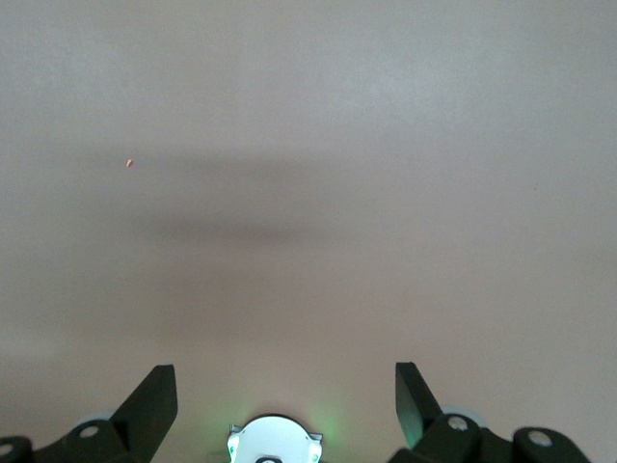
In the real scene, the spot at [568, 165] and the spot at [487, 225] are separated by 148 millimetres, point to point.
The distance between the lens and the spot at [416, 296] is 652 millimetres.
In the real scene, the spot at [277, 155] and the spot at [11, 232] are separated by 500 millimetres, point to point.
